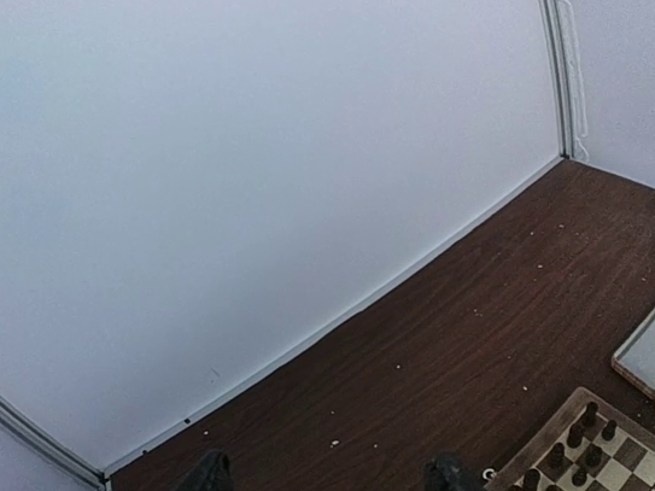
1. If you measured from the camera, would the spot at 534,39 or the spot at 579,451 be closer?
the spot at 579,451
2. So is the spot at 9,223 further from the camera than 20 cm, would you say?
yes
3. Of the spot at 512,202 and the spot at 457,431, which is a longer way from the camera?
the spot at 512,202
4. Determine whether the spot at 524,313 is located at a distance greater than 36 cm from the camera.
yes
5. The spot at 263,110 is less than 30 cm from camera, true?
no
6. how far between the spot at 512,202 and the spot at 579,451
52.2 cm
